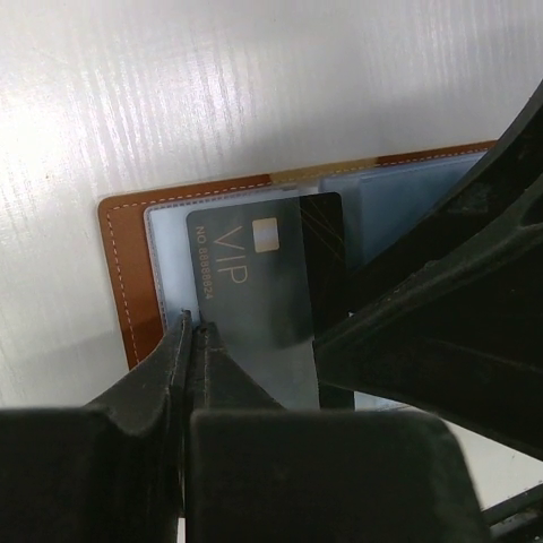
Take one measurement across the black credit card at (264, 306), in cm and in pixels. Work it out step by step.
True span ≈ 5.2 cm
Endpoints: (201, 315), (345, 296)
Apparent span = √((345 − 201)² + (315 − 296)²) = 145 px
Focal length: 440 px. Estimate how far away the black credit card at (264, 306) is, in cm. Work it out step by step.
Distance from the camera = focal length × true span ÷ apparent span = 440 × 5.2 ÷ 145 = 15.8 cm
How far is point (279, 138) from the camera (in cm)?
15.4
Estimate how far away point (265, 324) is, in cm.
15.4
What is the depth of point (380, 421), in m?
0.03
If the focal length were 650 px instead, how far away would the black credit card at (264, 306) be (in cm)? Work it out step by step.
Distance from the camera = focal length × true span ÷ apparent span = 650 × 5.2 ÷ 145 = 23.3 cm
